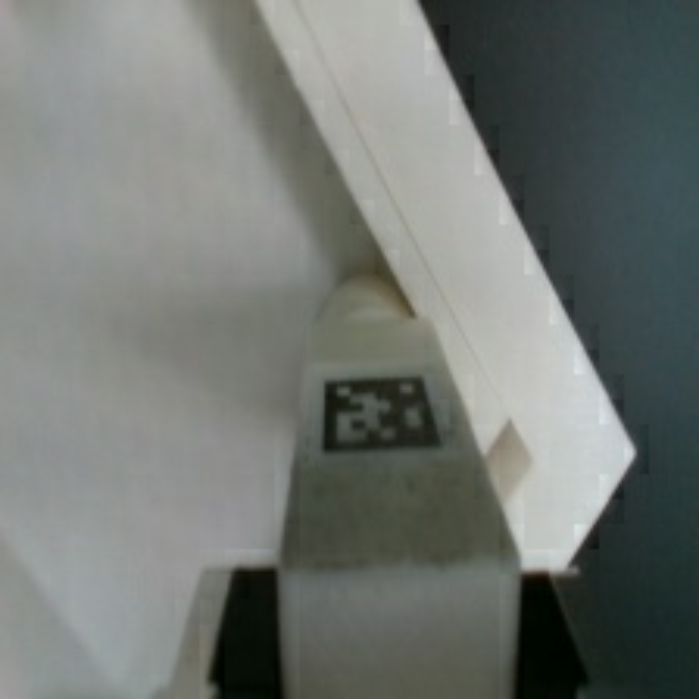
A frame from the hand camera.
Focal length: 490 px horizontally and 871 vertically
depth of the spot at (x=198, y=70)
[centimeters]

14 centimeters

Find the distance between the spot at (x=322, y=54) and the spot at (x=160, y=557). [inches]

4 inches

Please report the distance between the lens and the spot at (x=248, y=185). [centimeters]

14 centimeters

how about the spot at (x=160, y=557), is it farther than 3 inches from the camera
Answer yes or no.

Yes

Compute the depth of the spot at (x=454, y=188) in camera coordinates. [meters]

0.12 meters

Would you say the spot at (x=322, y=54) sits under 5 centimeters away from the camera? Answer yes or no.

No

